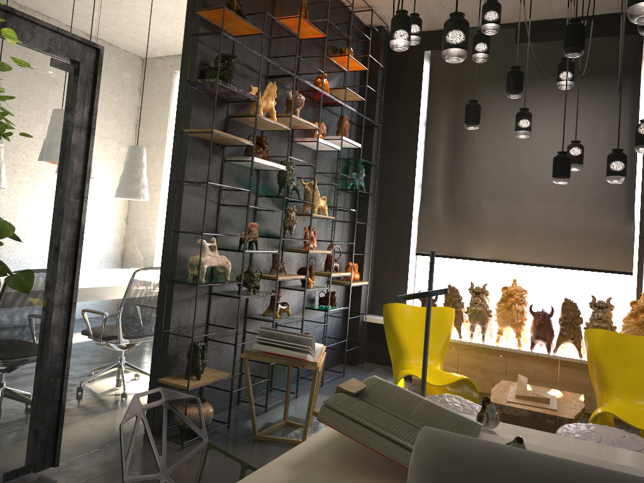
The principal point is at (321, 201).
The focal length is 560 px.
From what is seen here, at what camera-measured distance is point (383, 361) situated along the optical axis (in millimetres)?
6430

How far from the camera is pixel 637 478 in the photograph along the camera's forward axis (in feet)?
3.65

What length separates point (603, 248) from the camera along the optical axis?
5519mm

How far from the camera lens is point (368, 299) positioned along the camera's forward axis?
650 centimetres

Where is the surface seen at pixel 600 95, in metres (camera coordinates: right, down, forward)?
(2.83, -1.08, 5.67)

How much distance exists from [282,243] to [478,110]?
80.6 inches

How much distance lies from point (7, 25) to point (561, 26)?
5250mm

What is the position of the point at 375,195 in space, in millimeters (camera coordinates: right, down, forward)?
(602, -67, 6299)

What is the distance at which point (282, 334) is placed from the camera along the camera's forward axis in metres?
3.84

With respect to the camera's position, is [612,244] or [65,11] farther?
[612,244]

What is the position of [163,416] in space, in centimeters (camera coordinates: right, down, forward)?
(-59, 80, 206)

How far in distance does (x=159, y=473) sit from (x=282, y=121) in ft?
10.9

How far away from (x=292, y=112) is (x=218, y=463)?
104 inches

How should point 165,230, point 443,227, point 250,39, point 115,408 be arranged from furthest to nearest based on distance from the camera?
1. point 443,227
2. point 250,39
3. point 165,230
4. point 115,408

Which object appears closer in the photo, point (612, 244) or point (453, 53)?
point (612, 244)

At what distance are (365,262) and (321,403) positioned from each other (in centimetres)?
196

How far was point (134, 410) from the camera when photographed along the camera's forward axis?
6.36ft

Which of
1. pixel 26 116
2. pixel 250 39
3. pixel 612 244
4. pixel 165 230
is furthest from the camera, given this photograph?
pixel 612 244

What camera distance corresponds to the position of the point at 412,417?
168 cm

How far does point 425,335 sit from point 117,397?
7.61 ft

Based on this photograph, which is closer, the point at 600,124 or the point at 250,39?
the point at 250,39

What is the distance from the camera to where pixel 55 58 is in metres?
3.02

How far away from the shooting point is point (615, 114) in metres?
5.59
